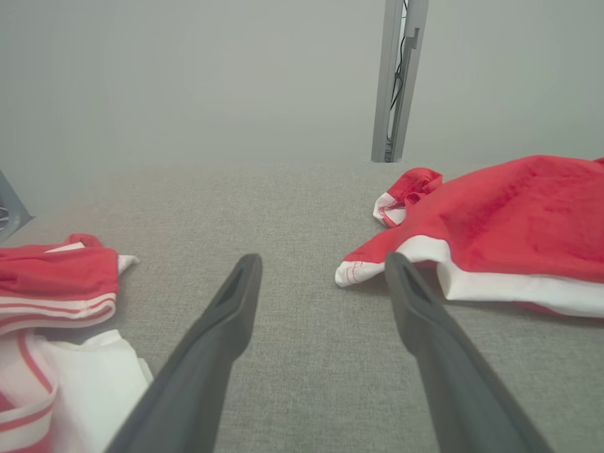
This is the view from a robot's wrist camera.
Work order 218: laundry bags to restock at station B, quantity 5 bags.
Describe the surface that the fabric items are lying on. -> They are lying on a flat grey surface with a finely speckled, fabric-like look.
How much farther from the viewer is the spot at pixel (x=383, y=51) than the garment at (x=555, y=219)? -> 345 millimeters
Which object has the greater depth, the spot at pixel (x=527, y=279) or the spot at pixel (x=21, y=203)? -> the spot at pixel (x=21, y=203)
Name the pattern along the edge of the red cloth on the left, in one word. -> Stripes
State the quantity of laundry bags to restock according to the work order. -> The work order calls for 5 bags.
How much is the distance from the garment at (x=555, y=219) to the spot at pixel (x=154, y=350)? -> 290 millimeters
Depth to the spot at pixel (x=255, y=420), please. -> 162 millimeters
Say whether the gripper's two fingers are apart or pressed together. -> The two fingers are apart, so the gripper is open.
